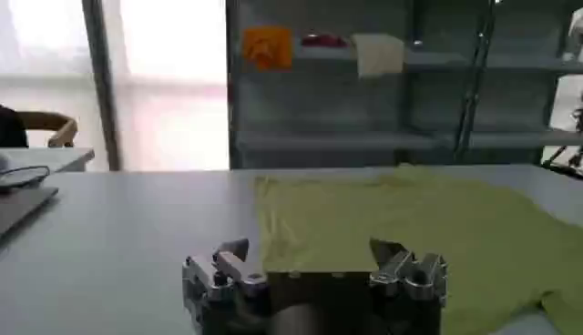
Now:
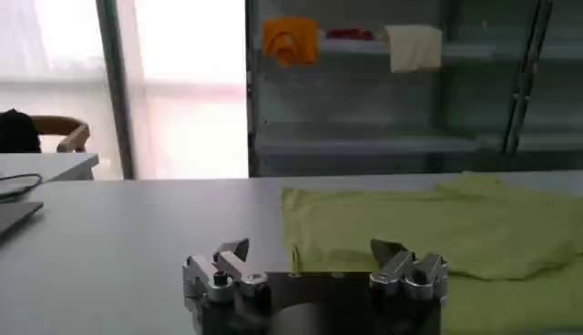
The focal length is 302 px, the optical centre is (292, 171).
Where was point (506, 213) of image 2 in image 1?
[426, 196]
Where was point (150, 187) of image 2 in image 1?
[142, 178]
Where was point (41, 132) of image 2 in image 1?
[27, 127]
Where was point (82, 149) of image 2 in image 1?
[70, 144]
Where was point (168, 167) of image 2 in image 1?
[152, 162]
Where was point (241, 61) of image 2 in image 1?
[223, 62]
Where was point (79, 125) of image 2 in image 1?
[67, 121]
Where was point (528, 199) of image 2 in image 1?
[448, 186]
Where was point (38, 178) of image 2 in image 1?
[47, 170]
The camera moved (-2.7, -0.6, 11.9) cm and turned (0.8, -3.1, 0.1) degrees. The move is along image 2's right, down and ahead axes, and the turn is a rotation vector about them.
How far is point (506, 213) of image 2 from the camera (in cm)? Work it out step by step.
Same point in image 1: (426, 196)
Lens distortion: small
With the camera's turn undone = (426, 196) rotated by (-0.8, 3.1, -0.1) degrees = (446, 201)
Shift in x = 446 - 506 = -60 px
Pixels from centre = 446 - 292 = 154 px
Depth = (focal length * move right - pixels from centre * move ahead) / shift = (302 * (-2.7) - 154 * 11.9) / (-60) = (-815.4 - 1832.6) / (-60) = -2648 / (-60) = 44.1 cm
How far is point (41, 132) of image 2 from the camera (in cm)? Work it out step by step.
Same point in image 1: (27, 127)
Lens distortion: small
With the camera's turn undone = (27, 127) rotated by (-0.8, 3.1, -0.1) degrees = (55, 134)
Shift in x = 55 - 41 = 14 px
Pixels from centre = 55 - 292 = -237 px
Depth = (focal length * move right - pixels from centre * move ahead) / shift = (302 * (-2.7) - (-237) * 11.9) / 14 = (-815.4 - (-2820.3)) / 14 = 2004.9 / 14 = 143.2 cm
